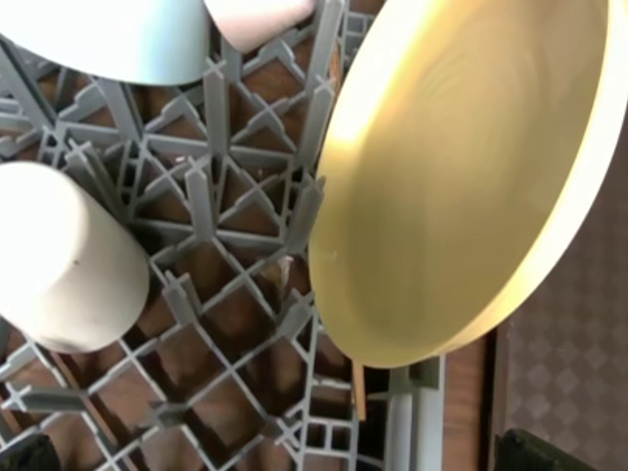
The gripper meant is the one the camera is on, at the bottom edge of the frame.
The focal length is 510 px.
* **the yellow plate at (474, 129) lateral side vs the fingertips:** right
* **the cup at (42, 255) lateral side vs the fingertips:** left
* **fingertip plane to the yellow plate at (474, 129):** 14.0 centimetres
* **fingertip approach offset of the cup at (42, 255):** 10.6 centimetres
